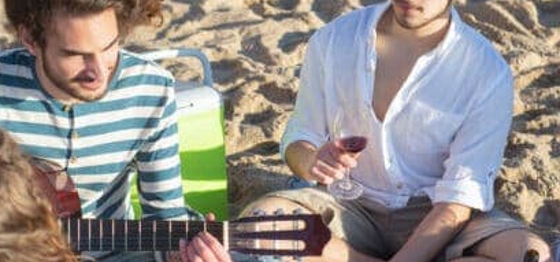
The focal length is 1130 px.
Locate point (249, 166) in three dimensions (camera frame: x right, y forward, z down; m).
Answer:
(-0.12, 4.59, 0.14)

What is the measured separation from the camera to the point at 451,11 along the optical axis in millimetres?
3695

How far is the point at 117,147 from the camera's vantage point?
344 cm

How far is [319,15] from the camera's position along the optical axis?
19.0 feet

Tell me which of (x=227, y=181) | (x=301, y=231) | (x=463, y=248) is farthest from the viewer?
(x=227, y=181)

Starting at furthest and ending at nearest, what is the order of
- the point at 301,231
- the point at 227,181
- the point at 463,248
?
the point at 227,181, the point at 463,248, the point at 301,231

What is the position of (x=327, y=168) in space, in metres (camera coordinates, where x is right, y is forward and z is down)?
(0.14, 3.39, 0.11)

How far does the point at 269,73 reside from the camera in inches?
207

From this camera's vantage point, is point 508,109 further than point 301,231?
Yes

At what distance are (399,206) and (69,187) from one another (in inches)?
43.5

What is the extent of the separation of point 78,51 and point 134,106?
28 centimetres

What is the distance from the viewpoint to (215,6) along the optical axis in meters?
5.95

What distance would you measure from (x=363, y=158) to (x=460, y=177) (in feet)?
1.18

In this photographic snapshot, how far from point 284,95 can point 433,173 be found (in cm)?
148

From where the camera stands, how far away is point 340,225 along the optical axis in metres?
3.70

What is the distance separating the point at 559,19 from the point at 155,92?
2938 mm

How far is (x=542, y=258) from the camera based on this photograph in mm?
3477

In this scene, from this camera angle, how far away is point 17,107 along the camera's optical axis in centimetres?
336

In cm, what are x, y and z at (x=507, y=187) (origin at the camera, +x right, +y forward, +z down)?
(89, 441, 22)

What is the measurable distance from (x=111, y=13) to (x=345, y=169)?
831 mm

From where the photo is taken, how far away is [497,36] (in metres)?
5.52

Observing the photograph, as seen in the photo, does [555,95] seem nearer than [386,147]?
No

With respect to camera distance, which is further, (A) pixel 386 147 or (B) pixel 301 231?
(A) pixel 386 147
